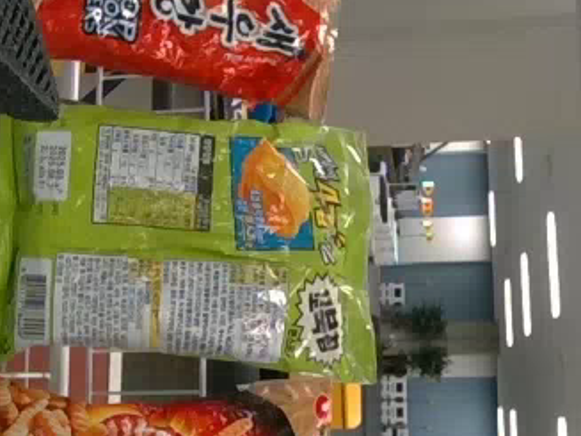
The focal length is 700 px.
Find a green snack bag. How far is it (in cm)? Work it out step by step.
Pixel: (146, 232)
Opposite edges: (179, 352), (189, 119)
Span in the image = √((189 - 179)² + (352 - 119)²) = 233 px
True span ≈ 13.3 cm
Distance from the camera = focal length × true span / span in the image = 700 × 13.3 / 233 = 40.0 cm
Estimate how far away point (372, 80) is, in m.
1.968
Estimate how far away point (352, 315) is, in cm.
43.4
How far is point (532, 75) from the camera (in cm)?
194.9
